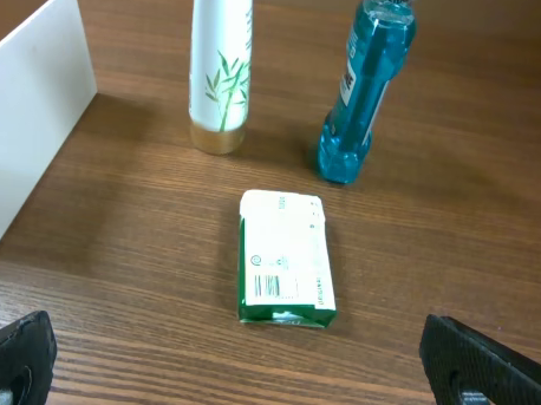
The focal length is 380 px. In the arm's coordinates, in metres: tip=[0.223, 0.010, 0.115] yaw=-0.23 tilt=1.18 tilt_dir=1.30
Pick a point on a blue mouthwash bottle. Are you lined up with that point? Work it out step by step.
Blue mouthwash bottle: pixel (384, 28)
Where the gripper would land if lowered straight down: below the image
Error right in the image ≈ 0.080 m
Error up in the image ≈ 0.187 m
Image right, in the arm's axes = (cos(yaw), sin(yaw)) = (cos(-0.23), sin(-0.23)) = (0.974, -0.228)
Image up, in the arm's axes = (-sin(yaw), cos(yaw)) = (0.228, 0.974)
Move = error right × image right + error up × image up = 0.080 × (0.974, -0.228) + 0.187 × (0.228, 0.974) = (0.121, 0.164) m
Goal = tip + move = (0.223, 0.010) + (0.121, 0.164) = (0.344, 0.174) m
Distance to move = √(0.121² + 0.164²) = 0.204 m
Lined up (within 0.02 m)? 0.204 ≥ 0.02, so no
